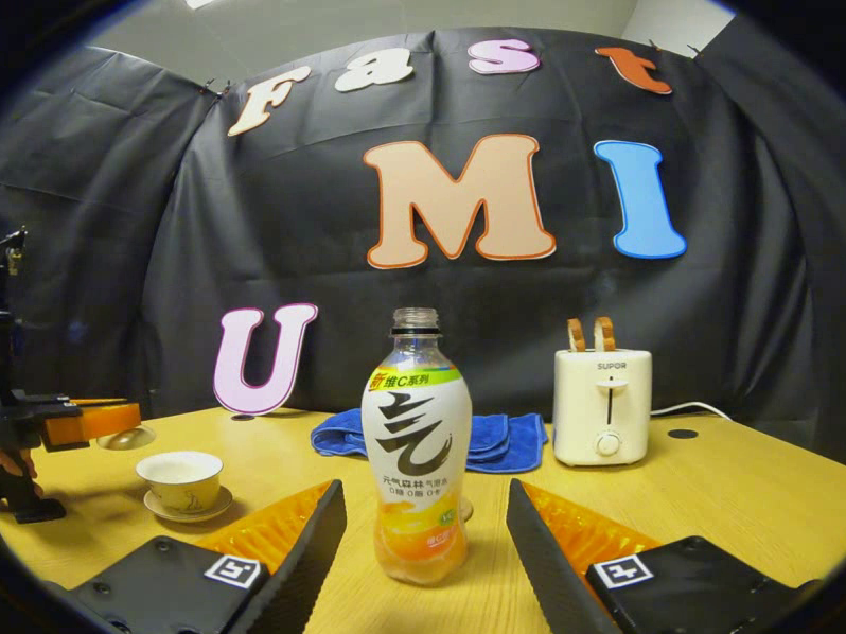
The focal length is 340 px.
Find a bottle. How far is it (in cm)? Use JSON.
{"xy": [416, 398], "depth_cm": 15.8}
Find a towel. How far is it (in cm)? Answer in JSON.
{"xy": [505, 438], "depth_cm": 43.3}
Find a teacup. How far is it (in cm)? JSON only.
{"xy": [180, 472], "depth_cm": 23.3}
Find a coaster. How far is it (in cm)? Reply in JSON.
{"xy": [223, 496], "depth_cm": 23.7}
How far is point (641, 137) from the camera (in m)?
0.498
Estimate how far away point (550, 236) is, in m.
0.568
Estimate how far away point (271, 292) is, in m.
0.738
